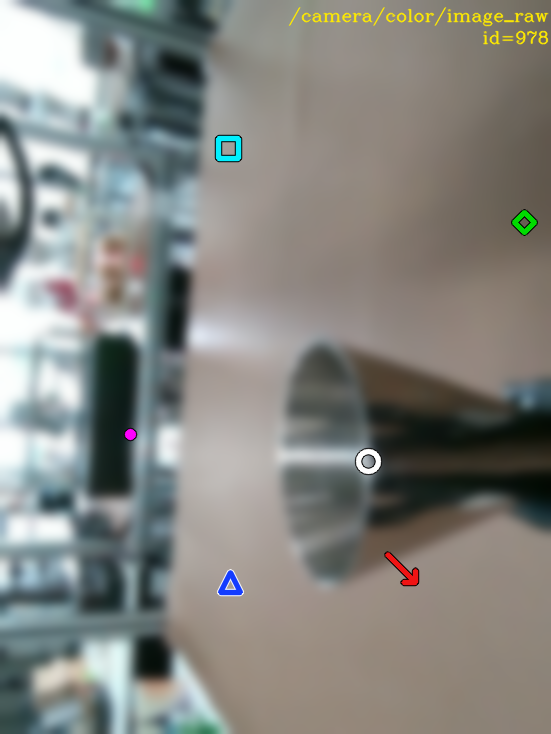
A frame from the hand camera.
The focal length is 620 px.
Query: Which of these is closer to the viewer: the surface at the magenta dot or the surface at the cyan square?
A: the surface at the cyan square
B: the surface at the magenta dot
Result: A
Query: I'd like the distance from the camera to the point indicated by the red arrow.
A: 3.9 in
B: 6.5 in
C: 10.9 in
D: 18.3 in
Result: D
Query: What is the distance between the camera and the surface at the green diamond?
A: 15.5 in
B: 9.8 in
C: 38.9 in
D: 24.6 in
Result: A
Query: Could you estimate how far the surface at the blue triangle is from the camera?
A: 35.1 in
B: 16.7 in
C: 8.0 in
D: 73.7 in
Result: A
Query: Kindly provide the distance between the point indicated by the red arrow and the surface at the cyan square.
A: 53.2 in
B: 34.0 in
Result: B
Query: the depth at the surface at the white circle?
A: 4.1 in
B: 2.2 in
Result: A
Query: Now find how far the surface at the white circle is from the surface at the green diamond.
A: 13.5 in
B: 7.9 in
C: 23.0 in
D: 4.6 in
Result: A
